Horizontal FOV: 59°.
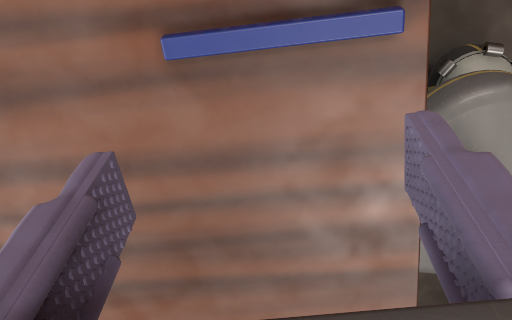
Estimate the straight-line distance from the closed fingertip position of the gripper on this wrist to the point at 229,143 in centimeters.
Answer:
15.4

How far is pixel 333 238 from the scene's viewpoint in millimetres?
343

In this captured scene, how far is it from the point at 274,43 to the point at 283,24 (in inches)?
0.46

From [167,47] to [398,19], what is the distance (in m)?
0.132

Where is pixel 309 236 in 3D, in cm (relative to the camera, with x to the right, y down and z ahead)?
(4.0, 5.8, 34.2)

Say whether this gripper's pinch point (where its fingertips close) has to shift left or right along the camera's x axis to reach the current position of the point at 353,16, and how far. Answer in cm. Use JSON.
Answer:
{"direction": "right", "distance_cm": 5.3}

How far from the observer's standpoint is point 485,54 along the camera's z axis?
905 mm

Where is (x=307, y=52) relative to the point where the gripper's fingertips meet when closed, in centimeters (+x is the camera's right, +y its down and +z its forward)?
(2.9, -6.8, 12.0)

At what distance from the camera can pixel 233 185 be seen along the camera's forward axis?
32.2cm

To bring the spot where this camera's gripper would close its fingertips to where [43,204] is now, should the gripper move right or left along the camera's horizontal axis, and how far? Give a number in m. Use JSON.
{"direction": "left", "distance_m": 0.060}

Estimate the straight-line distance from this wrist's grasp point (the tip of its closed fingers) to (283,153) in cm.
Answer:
15.6

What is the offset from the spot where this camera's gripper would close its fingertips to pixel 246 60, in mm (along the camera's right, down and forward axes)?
(-7, -64, 124)

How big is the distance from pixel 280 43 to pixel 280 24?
11mm

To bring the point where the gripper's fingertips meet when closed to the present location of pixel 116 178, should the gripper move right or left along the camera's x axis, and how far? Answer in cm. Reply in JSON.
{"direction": "left", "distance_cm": 4.8}

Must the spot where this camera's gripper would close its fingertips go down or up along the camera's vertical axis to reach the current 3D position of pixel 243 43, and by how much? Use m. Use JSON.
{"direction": "up", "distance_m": 0.070}

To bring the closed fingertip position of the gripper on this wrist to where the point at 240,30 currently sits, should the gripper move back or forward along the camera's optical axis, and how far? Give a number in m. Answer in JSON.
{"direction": "forward", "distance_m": 0.106}

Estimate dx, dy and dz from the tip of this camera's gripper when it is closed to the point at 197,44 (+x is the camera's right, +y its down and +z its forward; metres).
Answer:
(-0.036, -0.070, 0.110)

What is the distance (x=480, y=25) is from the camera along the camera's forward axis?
39.75 inches

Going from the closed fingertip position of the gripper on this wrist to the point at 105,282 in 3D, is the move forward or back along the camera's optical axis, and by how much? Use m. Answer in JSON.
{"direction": "back", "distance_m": 0.024}

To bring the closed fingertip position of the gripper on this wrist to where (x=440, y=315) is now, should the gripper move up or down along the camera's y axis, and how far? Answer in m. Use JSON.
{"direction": "down", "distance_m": 0.018}
